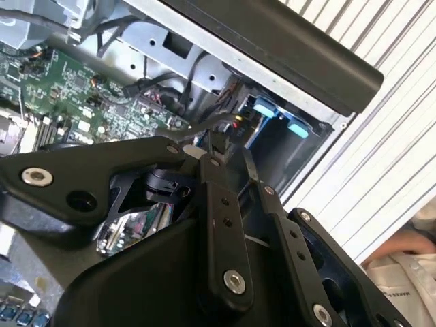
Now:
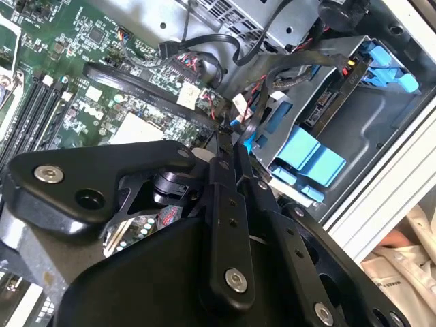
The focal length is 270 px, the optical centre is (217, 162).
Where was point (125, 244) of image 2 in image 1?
[123, 243]
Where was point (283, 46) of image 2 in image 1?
[209, 91]
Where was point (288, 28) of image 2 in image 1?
[211, 76]
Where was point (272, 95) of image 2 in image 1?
hidden
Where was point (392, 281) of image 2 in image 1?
[401, 291]
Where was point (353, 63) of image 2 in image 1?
[241, 118]
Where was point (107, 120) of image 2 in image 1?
hidden
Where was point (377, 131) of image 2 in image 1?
[292, 166]
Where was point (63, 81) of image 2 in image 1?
[59, 119]
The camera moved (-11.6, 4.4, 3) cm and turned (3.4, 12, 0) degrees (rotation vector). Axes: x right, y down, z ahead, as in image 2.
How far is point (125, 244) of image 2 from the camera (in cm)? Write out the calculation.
Same point in image 1: (123, 243)
Lens distortion: small
Corrected for the turn = (123, 243) rotated by (-3.4, -12, 0) degrees = (51, 270)
Parallax in x = 51 − 125 = -74 px
Pixels from centre = 51 − 217 = -166 px
Depth = (focal length × move right − pixels from centre × move ahead) / parallax = (270 × (-11.6) − (-166) × 3) / (-74) = (-3132 − (-498)) / (-74) = -2634 / (-74) = 35.6 cm
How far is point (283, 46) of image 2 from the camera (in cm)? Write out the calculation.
Same point in image 1: (209, 91)
Lens distortion: small
Corrected for the turn = (209, 91) rotated by (-3.4, -12, 0) degrees = (152, 106)
Parallax in x = 152 − 283 = -131 px
Pixels from centre = 152 − 217 = -65 px
Depth = (focal length × move right − pixels from centre × move ahead) / parallax = (270 × (-11.6) − (-65) × 3) / (-131) = (-3132 − (-195)) / (-131) = -2937 / (-131) = 22.4 cm
